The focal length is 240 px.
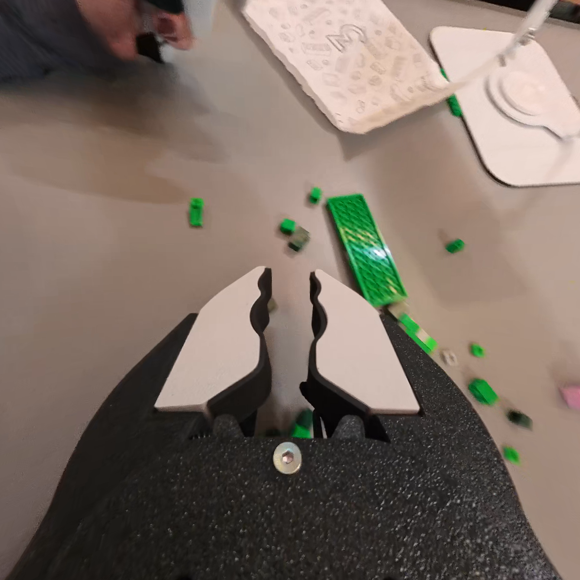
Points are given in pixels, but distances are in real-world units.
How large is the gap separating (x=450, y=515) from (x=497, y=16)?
0.562 m

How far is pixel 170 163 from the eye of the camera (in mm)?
193

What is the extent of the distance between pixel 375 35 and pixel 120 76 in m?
0.253

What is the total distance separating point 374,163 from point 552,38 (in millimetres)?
381

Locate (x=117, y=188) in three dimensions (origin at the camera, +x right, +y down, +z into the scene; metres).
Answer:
(-0.128, -0.075, 0.180)

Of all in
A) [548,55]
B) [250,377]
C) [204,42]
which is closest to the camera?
[250,377]

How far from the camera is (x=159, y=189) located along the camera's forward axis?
0.185m

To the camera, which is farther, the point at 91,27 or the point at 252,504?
the point at 91,27

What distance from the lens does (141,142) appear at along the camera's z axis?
194 mm

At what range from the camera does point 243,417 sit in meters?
0.074

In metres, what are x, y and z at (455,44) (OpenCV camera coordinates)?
(0.199, -0.294, 0.291)

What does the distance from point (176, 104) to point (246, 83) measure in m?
0.068

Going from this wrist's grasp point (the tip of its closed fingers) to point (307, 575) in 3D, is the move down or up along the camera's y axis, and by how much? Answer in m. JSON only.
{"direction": "down", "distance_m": 0.052}

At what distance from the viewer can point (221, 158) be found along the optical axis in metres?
0.202

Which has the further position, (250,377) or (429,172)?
(429,172)

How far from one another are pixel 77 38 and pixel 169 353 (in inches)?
9.56

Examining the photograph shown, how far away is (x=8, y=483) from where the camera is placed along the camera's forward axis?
0.417ft

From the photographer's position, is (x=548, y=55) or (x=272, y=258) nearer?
(x=272, y=258)

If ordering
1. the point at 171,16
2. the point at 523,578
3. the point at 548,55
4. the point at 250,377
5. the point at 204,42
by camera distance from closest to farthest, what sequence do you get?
the point at 523,578 → the point at 250,377 → the point at 171,16 → the point at 204,42 → the point at 548,55

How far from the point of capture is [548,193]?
0.825ft

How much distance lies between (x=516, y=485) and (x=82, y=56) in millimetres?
439

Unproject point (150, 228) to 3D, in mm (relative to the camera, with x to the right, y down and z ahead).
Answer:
(-101, -44, 176)

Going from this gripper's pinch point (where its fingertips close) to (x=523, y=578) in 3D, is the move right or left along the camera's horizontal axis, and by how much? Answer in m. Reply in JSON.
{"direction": "right", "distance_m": 0.035}

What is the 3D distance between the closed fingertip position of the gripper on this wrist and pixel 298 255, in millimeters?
50

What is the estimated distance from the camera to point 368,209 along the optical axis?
7.94 inches

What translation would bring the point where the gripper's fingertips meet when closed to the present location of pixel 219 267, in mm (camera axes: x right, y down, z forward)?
(-51, -6, 34)

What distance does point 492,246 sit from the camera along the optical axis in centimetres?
22.2
